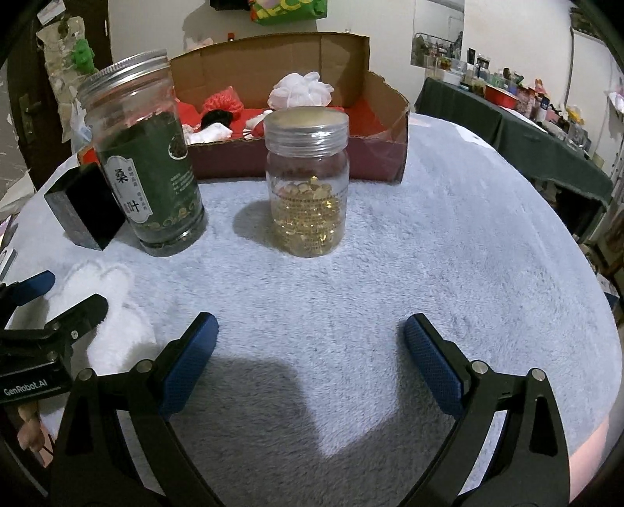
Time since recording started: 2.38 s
Query: Is it the case that point x=396, y=62 lies farther from the camera than point x=311, y=220? Return a boolean.
Result: true
Query: I'm trying to figure out if point x=500, y=295 or point x=260, y=101 is closer to the camera. Which?
Result: It's point x=500, y=295.
Query: I want to know how far the tall green-filled jar @ x=150, y=164 is from the camera.
Result: Somewhere near 101 millimeters.
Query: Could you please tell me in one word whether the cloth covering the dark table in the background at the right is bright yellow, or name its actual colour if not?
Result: Green
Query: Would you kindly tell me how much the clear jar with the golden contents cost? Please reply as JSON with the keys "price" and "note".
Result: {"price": null, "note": "The price cannot be told from the photo."}
Query: Along the viewing direction, how far away is point x=305, y=143?
Result: That's 95 millimeters.
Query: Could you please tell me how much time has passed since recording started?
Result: 2.38 seconds have passed since recording started.
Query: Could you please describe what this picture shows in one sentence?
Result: Two lidded glass jars and an open cardboard box holding crumpled red, white and black items sit on a round table with a pale blue-grey fuzzy cover, with black gripper fingers in the foreground and a cluttered table behind.
